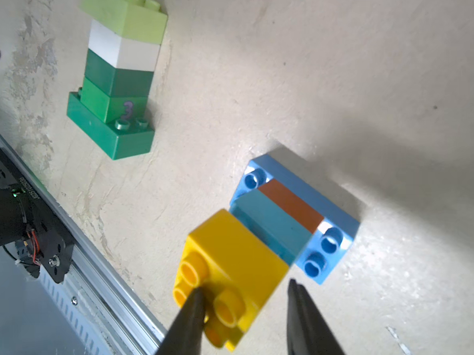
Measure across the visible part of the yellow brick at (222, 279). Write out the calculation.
Actual span ≈ 3.1 cm
Opposite edges: (185, 246), (258, 312)
Span in pixels = √((258 - 185)² + (312 - 246)²) = 98 px
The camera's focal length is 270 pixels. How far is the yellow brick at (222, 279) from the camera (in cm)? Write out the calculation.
Depth = focal length · actual span / span in pixels = 270 · 3.1 / 98 = 8.5 cm
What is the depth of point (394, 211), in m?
0.13
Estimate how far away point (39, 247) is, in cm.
32.9
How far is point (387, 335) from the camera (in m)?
0.14
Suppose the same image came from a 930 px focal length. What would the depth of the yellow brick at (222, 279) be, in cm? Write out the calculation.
Depth = focal length · actual span / span in pixels = 930 · 3.1 / 98 = 29.4 cm
